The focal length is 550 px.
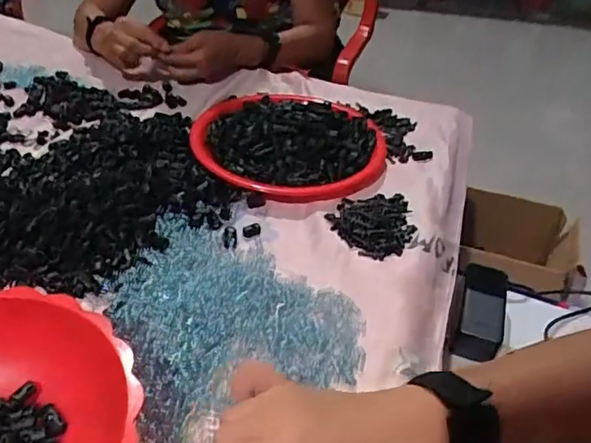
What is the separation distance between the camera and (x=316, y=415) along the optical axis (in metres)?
0.344

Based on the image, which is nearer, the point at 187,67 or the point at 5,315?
the point at 5,315

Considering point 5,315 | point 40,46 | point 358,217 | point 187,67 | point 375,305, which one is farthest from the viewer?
point 40,46

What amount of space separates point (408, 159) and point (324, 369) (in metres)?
0.391

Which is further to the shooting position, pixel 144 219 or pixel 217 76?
pixel 217 76

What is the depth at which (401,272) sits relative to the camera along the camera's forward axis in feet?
1.907

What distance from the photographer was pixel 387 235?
617 millimetres

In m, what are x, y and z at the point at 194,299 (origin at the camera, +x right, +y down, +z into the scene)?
(-0.096, 0.074, 0.521)

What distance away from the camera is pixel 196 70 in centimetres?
92.6

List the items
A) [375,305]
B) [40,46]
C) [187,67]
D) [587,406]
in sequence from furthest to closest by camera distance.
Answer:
[40,46] > [187,67] > [375,305] > [587,406]

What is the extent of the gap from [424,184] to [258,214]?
0.225 meters

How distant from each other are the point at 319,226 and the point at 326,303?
122 mm

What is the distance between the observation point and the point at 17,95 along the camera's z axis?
2.808ft

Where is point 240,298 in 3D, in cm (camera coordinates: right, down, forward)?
(-5.4, 7.5, 53.7)

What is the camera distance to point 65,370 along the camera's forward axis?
0.439m

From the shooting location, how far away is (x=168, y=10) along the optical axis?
1152 mm

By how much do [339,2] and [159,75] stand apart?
528 mm

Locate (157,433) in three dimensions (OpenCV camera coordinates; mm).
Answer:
(-107, 164, 421)

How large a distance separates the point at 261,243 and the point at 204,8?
633mm

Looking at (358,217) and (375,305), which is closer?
(375,305)

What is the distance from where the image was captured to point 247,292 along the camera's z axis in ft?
1.781

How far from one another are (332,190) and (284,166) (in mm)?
68

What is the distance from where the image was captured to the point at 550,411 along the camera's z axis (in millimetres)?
378
